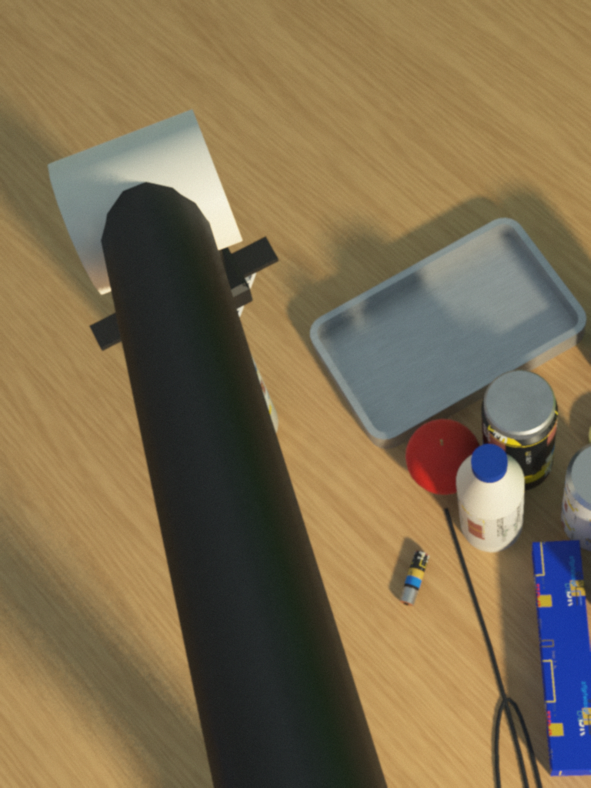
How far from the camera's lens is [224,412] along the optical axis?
0.539m

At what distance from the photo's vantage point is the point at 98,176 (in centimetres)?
66.4

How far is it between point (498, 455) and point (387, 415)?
0.224 m

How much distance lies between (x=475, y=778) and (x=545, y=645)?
0.132m

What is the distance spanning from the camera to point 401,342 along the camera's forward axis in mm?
1276

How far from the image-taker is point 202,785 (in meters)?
1.136

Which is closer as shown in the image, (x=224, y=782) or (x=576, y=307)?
(x=224, y=782)

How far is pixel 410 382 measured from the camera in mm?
1257

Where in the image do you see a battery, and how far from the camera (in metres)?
[414,578], 1.167 metres

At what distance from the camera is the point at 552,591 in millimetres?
1118

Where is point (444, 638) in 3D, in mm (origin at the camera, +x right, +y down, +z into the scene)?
(136, 224, 1155)

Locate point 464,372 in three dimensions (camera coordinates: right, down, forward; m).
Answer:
(0.168, -0.021, 1.252)

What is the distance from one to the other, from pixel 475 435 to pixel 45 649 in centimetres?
46.4

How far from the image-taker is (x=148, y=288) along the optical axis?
0.603 m

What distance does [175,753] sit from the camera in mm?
1151

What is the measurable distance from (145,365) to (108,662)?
685mm

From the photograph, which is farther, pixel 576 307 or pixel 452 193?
pixel 452 193

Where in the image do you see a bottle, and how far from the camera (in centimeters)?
(490, 499), 106.2 centimeters

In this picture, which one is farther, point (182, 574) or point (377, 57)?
point (377, 57)
